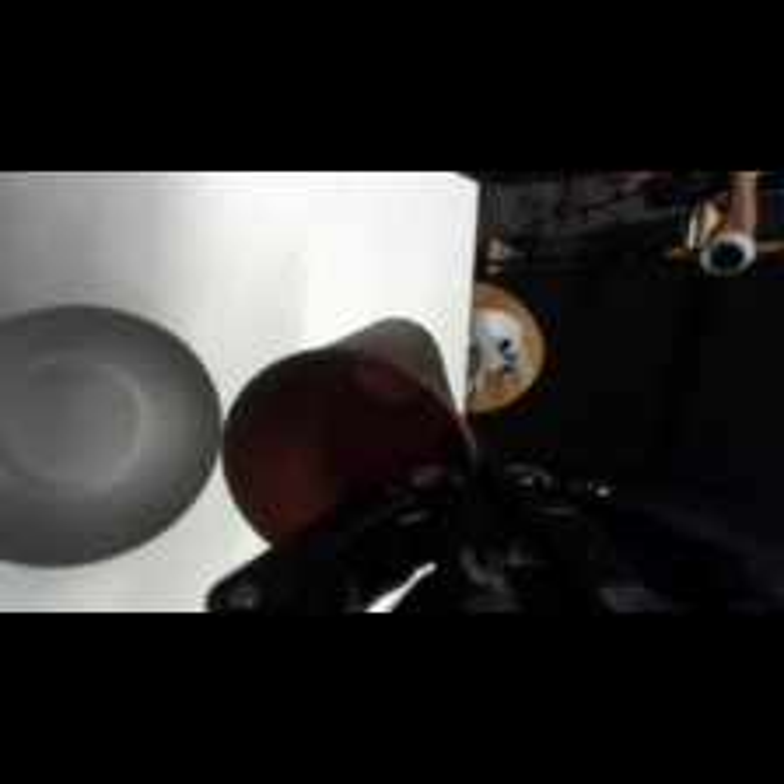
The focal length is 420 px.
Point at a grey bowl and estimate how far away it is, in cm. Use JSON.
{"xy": [110, 425], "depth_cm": 32.4}
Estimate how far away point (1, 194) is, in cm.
28.0
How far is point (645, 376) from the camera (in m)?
0.729
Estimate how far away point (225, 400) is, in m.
0.388
